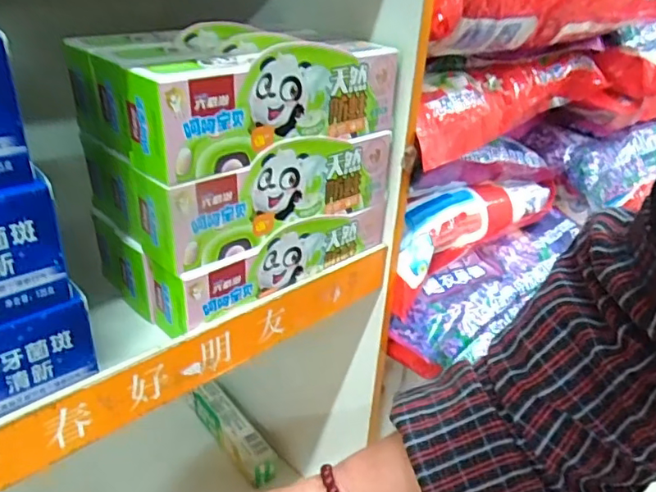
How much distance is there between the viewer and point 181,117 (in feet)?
0.82

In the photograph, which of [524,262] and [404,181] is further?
[524,262]

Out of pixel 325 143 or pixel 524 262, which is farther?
pixel 524 262

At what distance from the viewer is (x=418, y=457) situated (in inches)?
12.44

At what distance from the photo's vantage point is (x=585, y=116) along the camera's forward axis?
0.58 m

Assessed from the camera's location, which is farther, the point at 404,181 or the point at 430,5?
the point at 404,181

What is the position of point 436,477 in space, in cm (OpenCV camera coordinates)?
(6.0, 12.9, 30.9)

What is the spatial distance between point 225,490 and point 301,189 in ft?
1.31

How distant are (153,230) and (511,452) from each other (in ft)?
0.74

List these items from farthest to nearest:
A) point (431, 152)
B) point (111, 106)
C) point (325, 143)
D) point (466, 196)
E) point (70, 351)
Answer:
point (466, 196)
point (431, 152)
point (325, 143)
point (111, 106)
point (70, 351)

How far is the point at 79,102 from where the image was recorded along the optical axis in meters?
0.32

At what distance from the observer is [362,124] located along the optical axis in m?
0.33

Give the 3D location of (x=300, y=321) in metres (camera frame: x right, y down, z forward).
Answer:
(-0.018, 0.049, 0.356)

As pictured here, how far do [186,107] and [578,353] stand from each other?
237mm

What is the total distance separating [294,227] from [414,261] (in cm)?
12.1

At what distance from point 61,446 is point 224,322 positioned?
0.10 metres

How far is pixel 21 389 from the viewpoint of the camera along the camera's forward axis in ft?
0.81

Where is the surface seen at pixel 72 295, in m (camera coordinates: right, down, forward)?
(-0.115, 0.022, 0.249)

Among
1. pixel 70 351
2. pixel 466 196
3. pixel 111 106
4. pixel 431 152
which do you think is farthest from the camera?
pixel 466 196

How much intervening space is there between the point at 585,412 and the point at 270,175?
0.678 feet

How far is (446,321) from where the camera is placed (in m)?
0.42

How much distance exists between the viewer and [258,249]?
1.020 ft

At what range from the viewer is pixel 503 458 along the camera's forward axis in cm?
30.6
